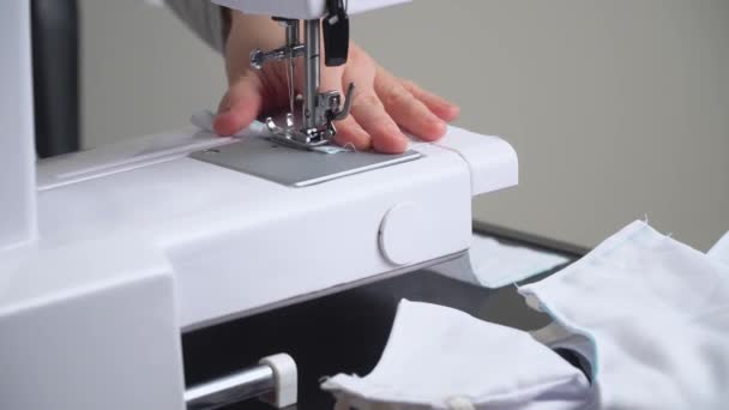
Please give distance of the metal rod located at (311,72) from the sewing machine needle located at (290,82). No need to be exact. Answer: Around 23 millimetres
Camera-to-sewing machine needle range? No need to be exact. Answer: Around 712 millimetres
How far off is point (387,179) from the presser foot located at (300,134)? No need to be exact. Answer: Around 54 millimetres
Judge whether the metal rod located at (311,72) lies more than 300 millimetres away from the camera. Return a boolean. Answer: True
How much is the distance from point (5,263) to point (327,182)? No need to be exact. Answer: Around 137 millimetres
